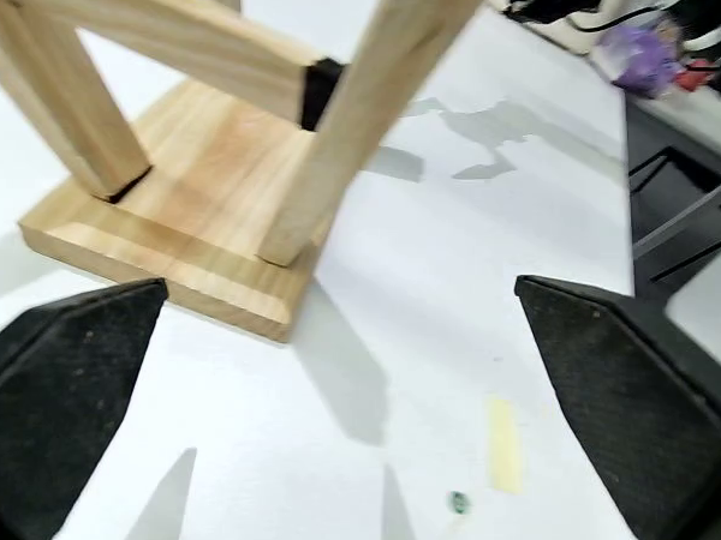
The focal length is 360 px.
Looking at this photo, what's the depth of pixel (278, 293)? 8 inches.
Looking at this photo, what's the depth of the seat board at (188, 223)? 8 inches.
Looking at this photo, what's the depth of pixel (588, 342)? 3 inches.
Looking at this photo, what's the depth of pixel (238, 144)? 10 inches.
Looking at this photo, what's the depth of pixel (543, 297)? 3 inches.
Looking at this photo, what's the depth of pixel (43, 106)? 6 inches.
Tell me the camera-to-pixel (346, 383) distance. 8 inches.
